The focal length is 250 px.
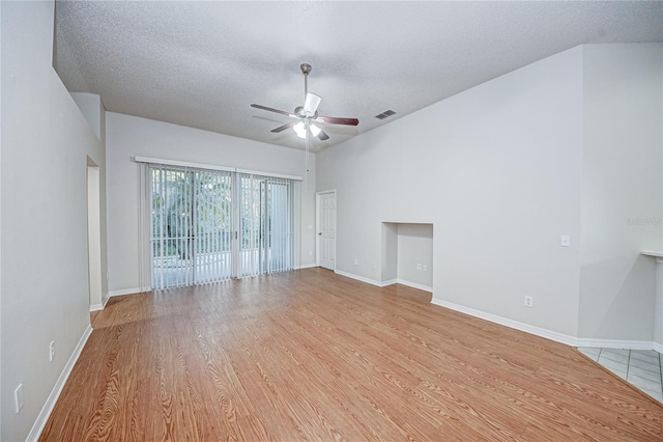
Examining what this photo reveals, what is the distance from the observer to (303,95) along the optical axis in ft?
12.0

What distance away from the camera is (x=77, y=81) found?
10.8 feet

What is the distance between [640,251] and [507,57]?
8.00 feet

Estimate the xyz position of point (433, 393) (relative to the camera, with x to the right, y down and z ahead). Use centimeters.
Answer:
(79, 133, 193)

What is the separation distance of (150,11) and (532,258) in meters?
4.57

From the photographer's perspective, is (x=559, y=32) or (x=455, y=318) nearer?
(x=559, y=32)

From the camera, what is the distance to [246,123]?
4.66 m

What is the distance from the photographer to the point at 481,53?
106 inches

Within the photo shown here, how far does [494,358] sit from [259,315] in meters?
2.73

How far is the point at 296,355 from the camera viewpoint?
245 centimetres

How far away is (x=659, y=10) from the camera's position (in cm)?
215

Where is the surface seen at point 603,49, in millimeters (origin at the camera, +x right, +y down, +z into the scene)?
(2788, -1758, 2566)

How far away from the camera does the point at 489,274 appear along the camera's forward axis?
10.8 ft

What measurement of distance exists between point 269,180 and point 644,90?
5.68 metres

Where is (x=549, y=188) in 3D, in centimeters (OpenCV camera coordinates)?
(244, -36, 280)

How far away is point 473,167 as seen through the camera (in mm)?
3439

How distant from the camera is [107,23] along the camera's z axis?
7.48ft

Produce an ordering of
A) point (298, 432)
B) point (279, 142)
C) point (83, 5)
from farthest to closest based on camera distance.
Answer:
point (279, 142), point (83, 5), point (298, 432)

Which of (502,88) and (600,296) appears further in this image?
(502,88)

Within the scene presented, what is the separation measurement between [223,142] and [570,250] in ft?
19.0

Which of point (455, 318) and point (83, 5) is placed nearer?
point (83, 5)

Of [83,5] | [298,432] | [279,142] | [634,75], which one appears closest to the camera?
[298,432]

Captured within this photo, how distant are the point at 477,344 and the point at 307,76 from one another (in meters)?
3.67
